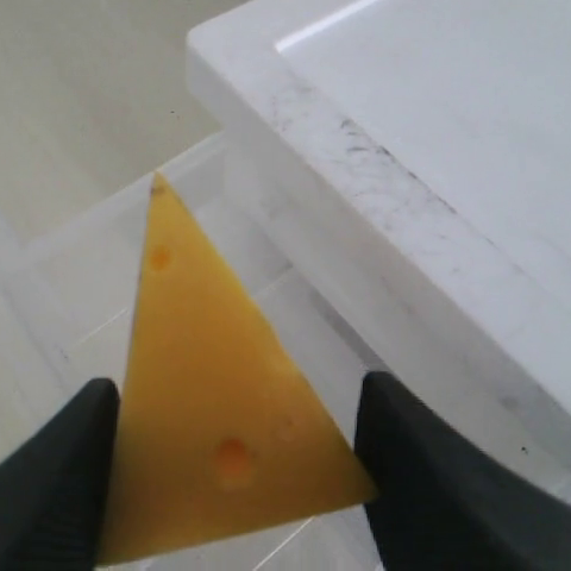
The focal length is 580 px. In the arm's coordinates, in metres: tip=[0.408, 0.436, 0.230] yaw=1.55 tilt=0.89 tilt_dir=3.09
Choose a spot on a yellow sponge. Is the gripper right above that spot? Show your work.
Yellow sponge: at (199, 321)
Going straight down, the gripper lands at: (236, 417)
Error right in the image ≈ -0.008 m
Error up in the image ≈ 0.017 m
Image right, in the arm's axes = (cos(yaw), sin(yaw)) = (cos(1.55), sin(1.55)) = (0.021, 1.000)
Image up, in the arm's axes = (-sin(yaw), cos(yaw)) = (-1.000, 0.021)
Move = error right × image right + error up × image up = -0.008 × (0.021, 1.000) + 0.017 × (-1.000, 0.021) = (-0.017, -0.008) m
Target = tip + move = (0.408, 0.436) + (-0.017, -0.008) = (0.391, 0.428) m
Distance to move = √((-0.017)² + (-0.008)²) = 0.019 m
Lined up (within 0.02 m)? 0.019 < 0.02, so yes
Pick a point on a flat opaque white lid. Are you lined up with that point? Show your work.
Flat opaque white lid: at (478, 155)
Going straight down, the gripper lands at: (236, 417)
Error right in the image ≈ 0.064 m
Error up in the image ≈ 0.070 m
Image right, in the arm's axes = (cos(yaw), sin(yaw)) = (cos(1.55), sin(1.55)) = (0.021, 1.000)
Image up, in the arm's axes = (-sin(yaw), cos(yaw)) = (-1.000, 0.021)
Move = error right × image right + error up × image up = 0.064 × (0.021, 1.000) + 0.070 × (-1.000, 0.021) = (-0.069, 0.065) m
Target = tip + move = (0.408, 0.436) + (-0.069, 0.065) = (0.339, 0.501) m
Distance to move = √((-0.069)² + 0.065²) = 0.095 m
Lined up (within 0.02 m)? 0.095 ≥ 0.02, so no
